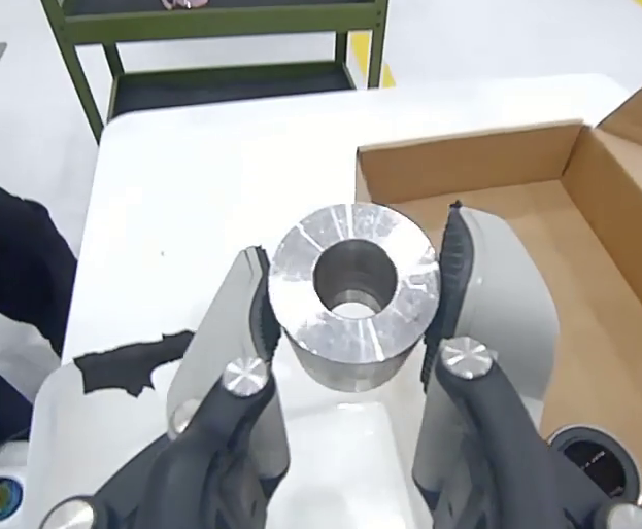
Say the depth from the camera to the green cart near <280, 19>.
975 mm
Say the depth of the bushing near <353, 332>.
106 mm
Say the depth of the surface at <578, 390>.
326 mm
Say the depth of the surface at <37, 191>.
1253 mm
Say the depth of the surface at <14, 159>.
1326 mm
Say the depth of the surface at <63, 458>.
250 mm
